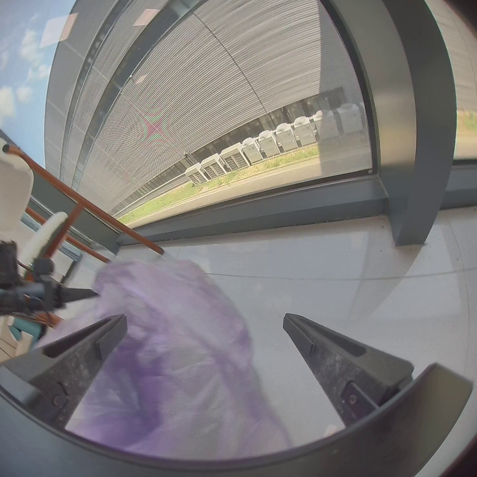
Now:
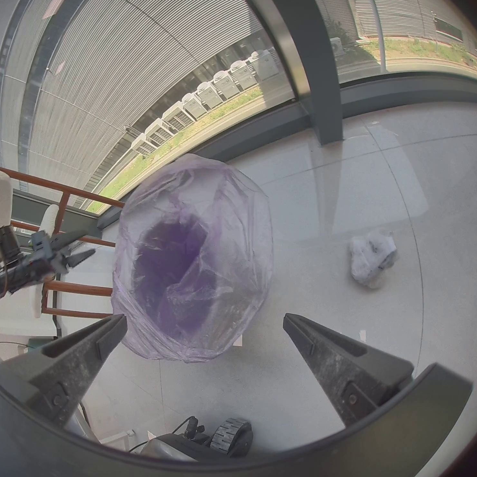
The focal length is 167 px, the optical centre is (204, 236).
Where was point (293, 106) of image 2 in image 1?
[367, 179]
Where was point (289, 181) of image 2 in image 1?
[342, 290]
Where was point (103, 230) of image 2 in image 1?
[121, 247]
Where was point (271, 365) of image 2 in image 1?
out of view
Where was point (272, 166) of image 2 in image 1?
[324, 258]
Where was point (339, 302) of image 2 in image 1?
out of view
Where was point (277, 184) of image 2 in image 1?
[323, 288]
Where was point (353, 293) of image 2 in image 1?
out of view
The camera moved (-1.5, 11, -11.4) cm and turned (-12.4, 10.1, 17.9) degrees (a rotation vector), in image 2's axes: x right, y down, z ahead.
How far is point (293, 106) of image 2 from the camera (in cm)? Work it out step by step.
In image 1: (367, 179)
Lens distortion: too large to triangulate
Depth ≈ 36.5 cm
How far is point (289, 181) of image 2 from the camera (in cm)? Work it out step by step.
In image 1: (342, 290)
Lens distortion: too large to triangulate
Depth ≈ 39.3 cm
